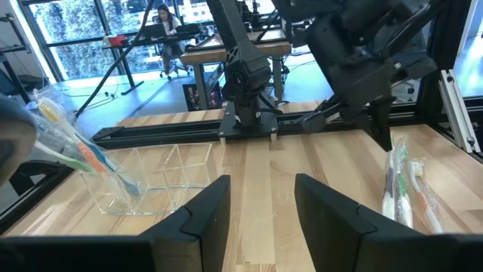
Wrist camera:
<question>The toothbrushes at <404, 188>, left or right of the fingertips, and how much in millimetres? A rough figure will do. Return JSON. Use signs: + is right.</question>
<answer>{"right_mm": 214}</answer>
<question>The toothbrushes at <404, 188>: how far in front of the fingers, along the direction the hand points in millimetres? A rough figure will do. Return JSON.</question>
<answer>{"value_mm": 197}</answer>
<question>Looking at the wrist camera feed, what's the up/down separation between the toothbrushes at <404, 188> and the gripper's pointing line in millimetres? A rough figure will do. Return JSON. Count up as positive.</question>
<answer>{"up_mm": -125}</answer>
